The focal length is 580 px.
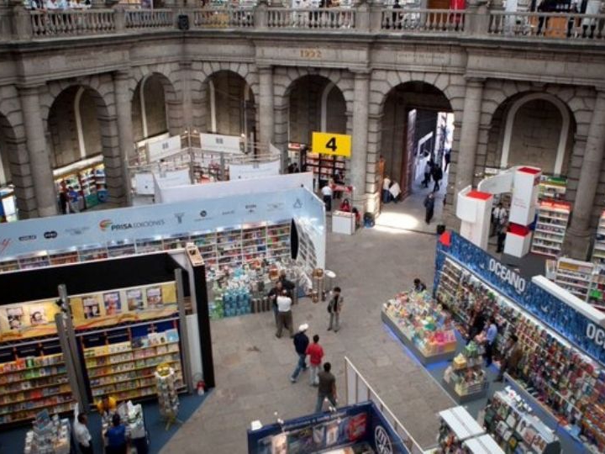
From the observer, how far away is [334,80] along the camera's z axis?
24868mm

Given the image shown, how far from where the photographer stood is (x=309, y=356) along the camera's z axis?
15.3 m

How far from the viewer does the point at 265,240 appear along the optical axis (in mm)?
20540

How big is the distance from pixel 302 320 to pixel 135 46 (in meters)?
14.2

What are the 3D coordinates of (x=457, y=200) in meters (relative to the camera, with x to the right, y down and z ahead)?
(5.71, -0.97, 21.52)

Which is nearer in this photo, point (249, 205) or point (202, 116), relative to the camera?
point (249, 205)

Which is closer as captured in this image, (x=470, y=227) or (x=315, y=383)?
(x=315, y=383)

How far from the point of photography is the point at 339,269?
21.9 m

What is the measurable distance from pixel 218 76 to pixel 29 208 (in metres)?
13.3

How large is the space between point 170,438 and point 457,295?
927cm

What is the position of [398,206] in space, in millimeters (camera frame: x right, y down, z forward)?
(4705, -1007, 28575)

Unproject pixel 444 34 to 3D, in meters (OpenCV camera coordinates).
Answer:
(5.29, -7.16, 21.70)

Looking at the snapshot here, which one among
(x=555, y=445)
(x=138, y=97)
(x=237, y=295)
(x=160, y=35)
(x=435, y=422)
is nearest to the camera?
(x=555, y=445)

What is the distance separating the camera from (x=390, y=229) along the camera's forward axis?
25929mm

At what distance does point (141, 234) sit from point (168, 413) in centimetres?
631

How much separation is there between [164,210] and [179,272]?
5.03 metres

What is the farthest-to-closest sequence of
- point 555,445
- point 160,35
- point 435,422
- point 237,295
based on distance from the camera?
1. point 160,35
2. point 237,295
3. point 435,422
4. point 555,445

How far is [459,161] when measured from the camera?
76.8 feet

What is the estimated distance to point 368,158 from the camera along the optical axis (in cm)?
2506

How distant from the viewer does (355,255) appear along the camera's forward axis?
23106mm

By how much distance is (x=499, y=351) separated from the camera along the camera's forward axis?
1591cm

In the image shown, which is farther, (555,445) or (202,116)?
(202,116)

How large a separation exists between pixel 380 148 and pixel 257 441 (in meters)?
18.6
